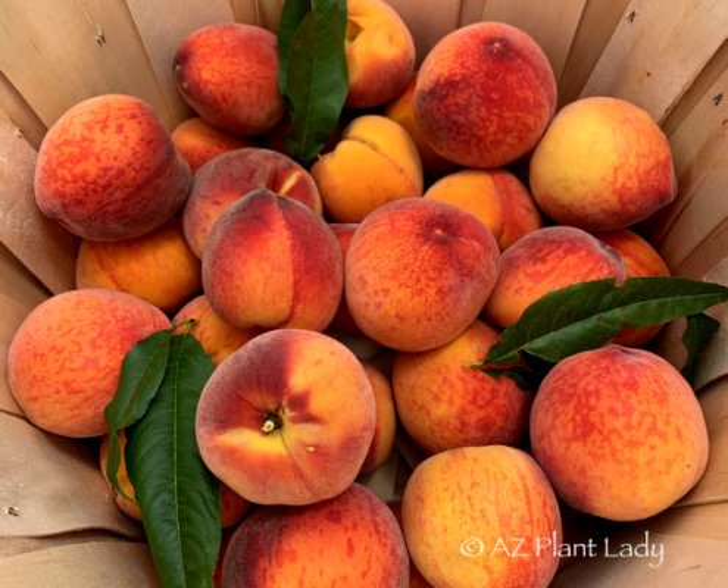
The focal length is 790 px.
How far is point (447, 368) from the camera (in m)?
0.33
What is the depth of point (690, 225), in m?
0.37
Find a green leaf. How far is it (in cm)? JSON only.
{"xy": [136, 393], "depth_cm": 30.8}
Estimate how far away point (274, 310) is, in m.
0.32
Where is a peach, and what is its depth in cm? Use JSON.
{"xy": [618, 432], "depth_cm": 29.2}
